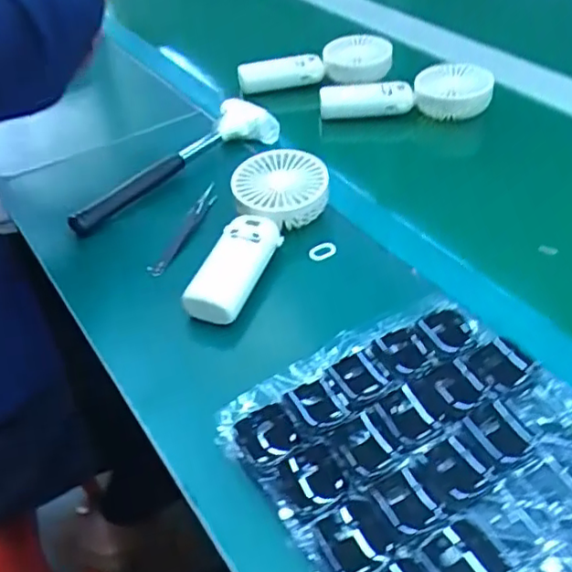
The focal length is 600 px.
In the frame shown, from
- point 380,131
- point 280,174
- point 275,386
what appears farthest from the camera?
point 380,131

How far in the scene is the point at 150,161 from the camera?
2.294 feet

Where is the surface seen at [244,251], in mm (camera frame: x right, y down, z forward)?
(-35, -29, 507)

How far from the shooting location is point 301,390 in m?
0.393

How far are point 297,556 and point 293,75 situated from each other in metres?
0.574

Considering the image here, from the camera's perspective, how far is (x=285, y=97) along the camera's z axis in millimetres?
759

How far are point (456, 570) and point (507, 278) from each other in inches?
20.49

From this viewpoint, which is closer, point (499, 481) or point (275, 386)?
point (499, 481)

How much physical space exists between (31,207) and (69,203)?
4.6 cm

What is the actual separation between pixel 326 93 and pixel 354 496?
1.585ft

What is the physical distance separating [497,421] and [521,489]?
46 millimetres

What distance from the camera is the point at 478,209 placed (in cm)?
74.8

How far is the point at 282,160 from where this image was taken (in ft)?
1.815

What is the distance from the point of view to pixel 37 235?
2.593 feet

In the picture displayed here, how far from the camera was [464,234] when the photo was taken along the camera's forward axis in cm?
76.7

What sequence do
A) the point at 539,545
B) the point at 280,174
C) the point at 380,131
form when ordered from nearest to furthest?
the point at 539,545, the point at 280,174, the point at 380,131

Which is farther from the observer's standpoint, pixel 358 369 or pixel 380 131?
pixel 380 131

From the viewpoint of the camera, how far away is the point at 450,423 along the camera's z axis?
370 millimetres

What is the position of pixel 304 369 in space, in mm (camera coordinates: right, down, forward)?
(13, 57, 409)

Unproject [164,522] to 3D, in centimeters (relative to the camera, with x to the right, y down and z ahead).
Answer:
(-17.8, 34.5, 88.0)

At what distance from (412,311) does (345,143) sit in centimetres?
33.7

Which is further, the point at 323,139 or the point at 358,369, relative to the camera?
the point at 323,139

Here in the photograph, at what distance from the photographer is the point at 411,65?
76.9 centimetres
